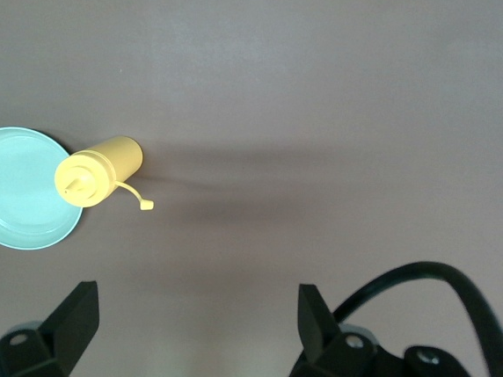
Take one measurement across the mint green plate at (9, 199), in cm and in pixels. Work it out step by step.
Real size ≈ 19.8 cm
Opposite edges: (1, 128), (31, 249)
Size in the image = √((31 − 1)² + (249 − 128)²) = 125 px
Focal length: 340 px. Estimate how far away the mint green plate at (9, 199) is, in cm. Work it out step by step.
Depth = focal length × real size / size in the image = 340 × 19.8 / 125 = 53.9 cm
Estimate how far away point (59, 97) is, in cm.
52.0
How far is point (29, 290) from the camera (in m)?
0.59
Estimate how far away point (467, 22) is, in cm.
49.7
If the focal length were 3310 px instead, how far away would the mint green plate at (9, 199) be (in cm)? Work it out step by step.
Depth = focal length × real size / size in the image = 3310 × 19.8 / 125 = 524.3 cm
